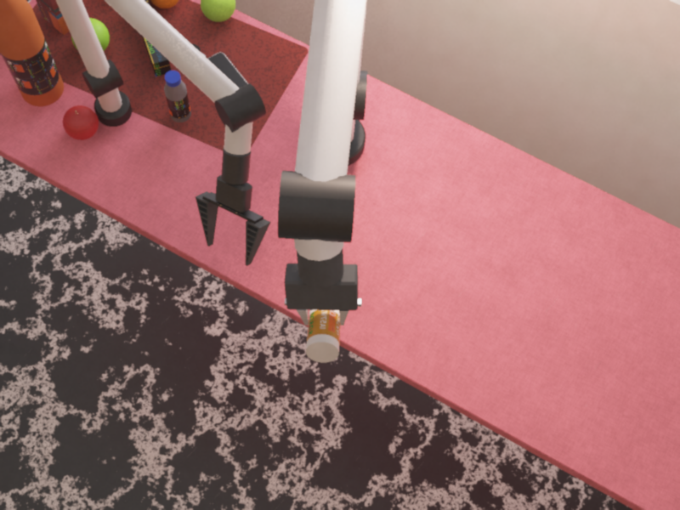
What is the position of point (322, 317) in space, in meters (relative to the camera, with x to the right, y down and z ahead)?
(-0.027, 0.097, 1.348)

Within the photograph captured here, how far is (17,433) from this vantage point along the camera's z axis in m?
2.274

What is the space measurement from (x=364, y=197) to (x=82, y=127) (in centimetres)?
57.6

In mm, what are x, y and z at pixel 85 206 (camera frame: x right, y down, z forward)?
(-749, -144, 2556)

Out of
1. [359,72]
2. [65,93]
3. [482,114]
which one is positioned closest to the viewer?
[359,72]

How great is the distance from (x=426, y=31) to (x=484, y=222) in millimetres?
632

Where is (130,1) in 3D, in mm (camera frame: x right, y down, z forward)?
(-329, -399, 1365)

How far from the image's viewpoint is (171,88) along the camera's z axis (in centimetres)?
169.9

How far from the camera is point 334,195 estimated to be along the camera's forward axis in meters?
1.149

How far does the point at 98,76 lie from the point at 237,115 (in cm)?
47.2

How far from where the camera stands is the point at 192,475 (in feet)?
7.375

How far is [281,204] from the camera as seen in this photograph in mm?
1146

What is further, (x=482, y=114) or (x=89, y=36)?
(x=482, y=114)

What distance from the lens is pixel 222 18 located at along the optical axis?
1872 millimetres

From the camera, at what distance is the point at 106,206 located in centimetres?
170.9

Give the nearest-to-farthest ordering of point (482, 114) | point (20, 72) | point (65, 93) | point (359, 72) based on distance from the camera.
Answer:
1. point (359, 72)
2. point (20, 72)
3. point (65, 93)
4. point (482, 114)

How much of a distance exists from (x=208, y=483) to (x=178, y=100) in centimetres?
103.4

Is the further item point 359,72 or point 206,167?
point 206,167

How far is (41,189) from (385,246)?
1.323 meters

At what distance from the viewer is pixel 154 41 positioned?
1.361 m

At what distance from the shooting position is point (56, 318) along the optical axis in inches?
94.86

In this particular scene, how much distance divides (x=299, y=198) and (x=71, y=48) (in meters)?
0.957

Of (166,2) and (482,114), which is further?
(482,114)
